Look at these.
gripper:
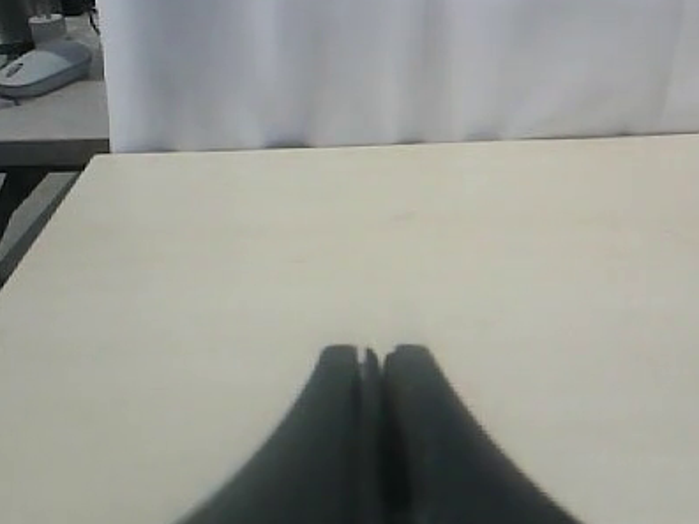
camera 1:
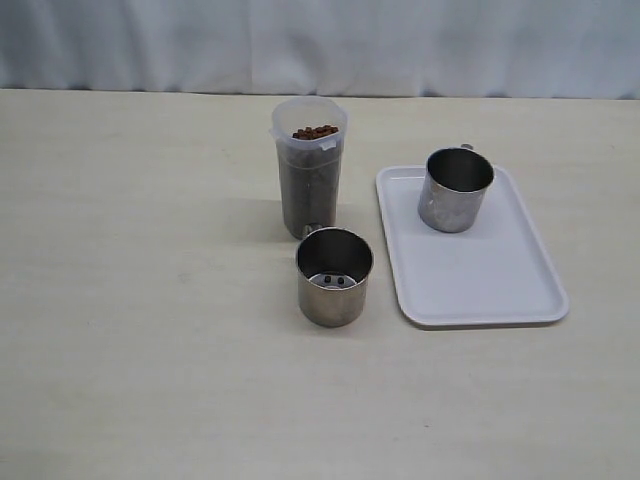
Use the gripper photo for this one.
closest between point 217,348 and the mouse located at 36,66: point 217,348
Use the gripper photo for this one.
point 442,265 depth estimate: 52.3 cm
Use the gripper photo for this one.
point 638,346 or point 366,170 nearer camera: point 638,346
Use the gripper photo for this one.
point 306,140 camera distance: 67.8 cm
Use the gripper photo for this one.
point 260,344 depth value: 46.5 cm
